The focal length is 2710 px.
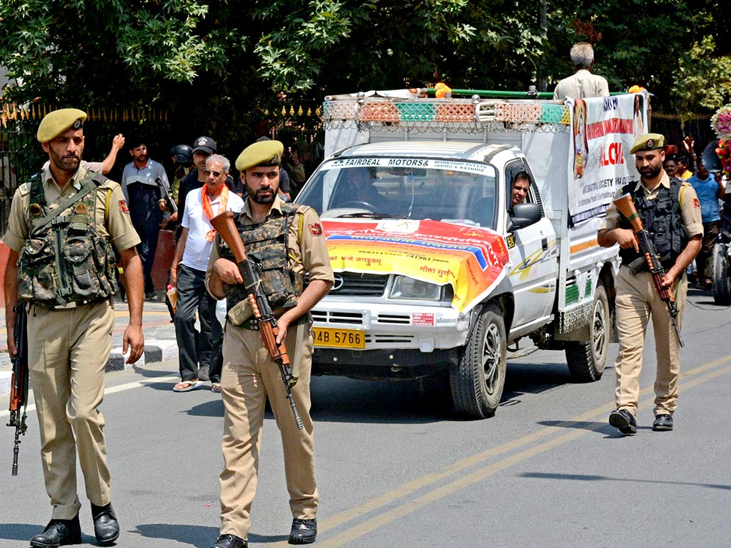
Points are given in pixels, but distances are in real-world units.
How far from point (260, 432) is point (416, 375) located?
608 cm

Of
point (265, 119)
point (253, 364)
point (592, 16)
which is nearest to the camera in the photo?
point (253, 364)

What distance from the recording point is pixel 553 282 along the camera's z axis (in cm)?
2164

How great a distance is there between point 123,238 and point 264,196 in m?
0.73

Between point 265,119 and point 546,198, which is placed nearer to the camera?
point 546,198

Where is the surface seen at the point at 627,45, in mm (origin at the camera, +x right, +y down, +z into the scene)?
(4793, -4169, 49512)

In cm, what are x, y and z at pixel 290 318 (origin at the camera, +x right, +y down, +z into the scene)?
(-33, 20, 1204)

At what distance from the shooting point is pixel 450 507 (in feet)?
45.5

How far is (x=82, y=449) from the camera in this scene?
12.2 meters

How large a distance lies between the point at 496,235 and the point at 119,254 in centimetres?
735

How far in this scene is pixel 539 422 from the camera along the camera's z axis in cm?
1902

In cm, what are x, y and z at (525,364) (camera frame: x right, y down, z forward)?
(151, 86, 2567)

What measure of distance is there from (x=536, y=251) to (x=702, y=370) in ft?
13.3

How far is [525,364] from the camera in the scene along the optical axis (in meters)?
25.7

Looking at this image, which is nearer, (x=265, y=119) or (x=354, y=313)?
(x=354, y=313)

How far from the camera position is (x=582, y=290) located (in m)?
22.9

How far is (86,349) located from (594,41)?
3697 centimetres

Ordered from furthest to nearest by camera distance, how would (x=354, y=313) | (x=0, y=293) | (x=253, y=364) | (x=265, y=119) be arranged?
(x=265, y=119) > (x=0, y=293) > (x=354, y=313) > (x=253, y=364)

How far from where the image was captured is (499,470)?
51.5 ft

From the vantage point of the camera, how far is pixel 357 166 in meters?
21.0

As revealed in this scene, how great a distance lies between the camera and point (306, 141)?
38.4 meters

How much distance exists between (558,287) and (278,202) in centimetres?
971

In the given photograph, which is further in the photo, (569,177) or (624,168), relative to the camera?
(624,168)
